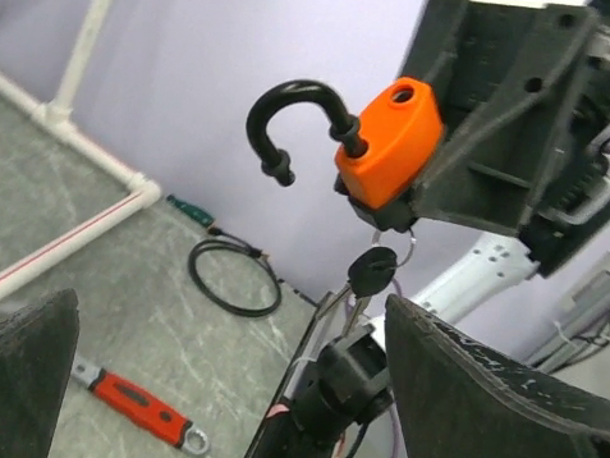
### How far would my fingertips travel in a straight line to get to the padlock near (389, 141)?
8.3cm

